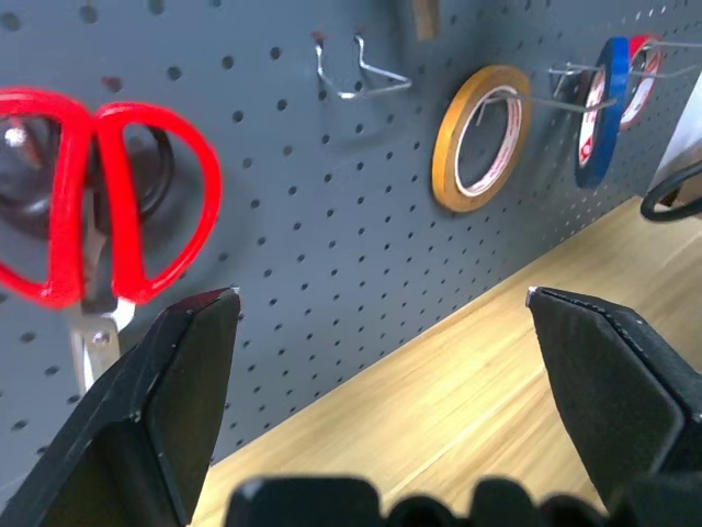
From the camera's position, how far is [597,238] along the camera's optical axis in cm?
52.1

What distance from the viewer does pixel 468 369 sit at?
368mm

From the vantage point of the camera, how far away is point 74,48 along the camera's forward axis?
15.1 centimetres

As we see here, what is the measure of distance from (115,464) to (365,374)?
1.049ft

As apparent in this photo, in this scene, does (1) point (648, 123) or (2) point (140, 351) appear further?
(1) point (648, 123)

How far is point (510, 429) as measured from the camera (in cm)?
32.7

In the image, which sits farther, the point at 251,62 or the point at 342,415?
the point at 342,415

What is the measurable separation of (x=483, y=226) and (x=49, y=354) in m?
0.326

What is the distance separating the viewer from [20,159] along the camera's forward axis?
146 millimetres

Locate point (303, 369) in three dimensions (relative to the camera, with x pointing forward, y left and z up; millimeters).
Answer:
(323, 35, -78)

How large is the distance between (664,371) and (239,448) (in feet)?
1.013

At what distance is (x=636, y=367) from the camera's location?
6.9cm

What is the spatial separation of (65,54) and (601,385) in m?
0.190

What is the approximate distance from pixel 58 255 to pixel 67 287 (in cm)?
1.3

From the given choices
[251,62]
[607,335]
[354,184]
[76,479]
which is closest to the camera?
[76,479]

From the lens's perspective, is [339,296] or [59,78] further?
[339,296]

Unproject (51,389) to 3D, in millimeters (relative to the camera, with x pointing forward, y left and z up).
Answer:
(215, 151, -62)

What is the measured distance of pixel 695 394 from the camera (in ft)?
0.204

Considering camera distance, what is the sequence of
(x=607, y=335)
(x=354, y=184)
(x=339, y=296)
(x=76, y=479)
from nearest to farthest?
(x=76, y=479)
(x=607, y=335)
(x=354, y=184)
(x=339, y=296)

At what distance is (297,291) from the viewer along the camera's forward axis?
0.921ft

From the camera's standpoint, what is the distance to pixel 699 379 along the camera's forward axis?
0.213ft

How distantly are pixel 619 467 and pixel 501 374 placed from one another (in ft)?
1.007

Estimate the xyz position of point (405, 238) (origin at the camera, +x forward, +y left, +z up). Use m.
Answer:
(0.323, -0.041, 0.020)
